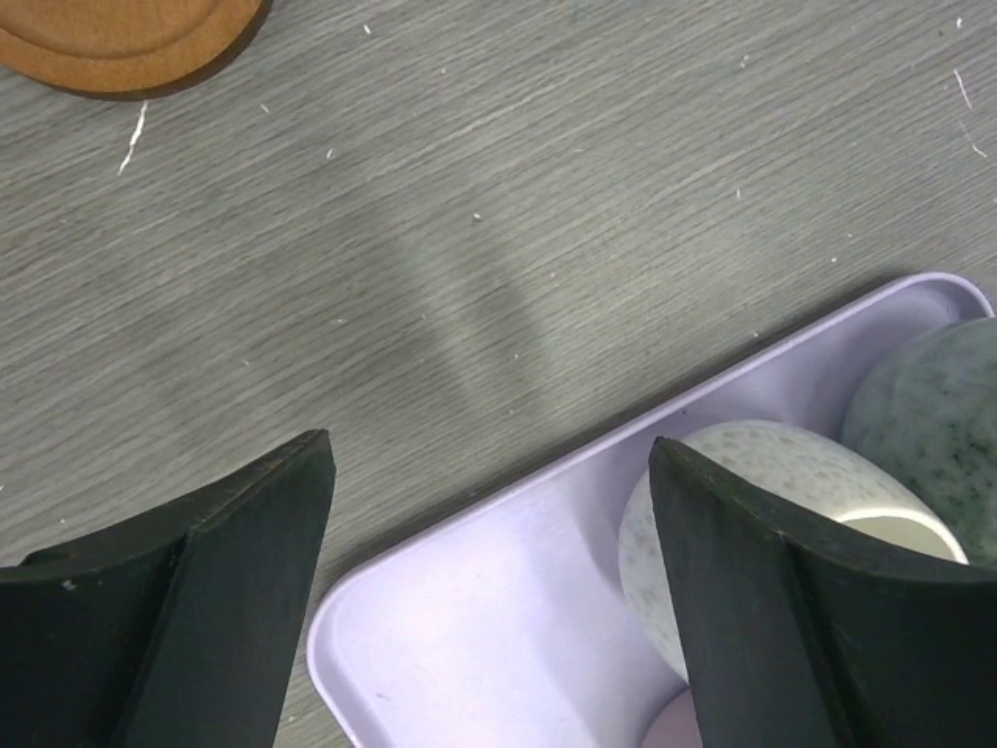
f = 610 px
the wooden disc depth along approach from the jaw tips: 4.3 inches
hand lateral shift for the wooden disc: 4.7 inches to the left
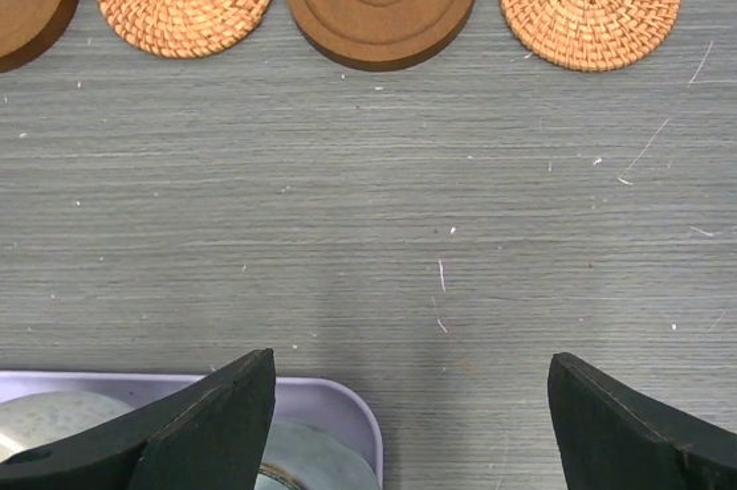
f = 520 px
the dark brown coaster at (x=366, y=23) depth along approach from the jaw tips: 8.6 inches
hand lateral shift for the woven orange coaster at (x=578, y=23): 3.6 inches to the right
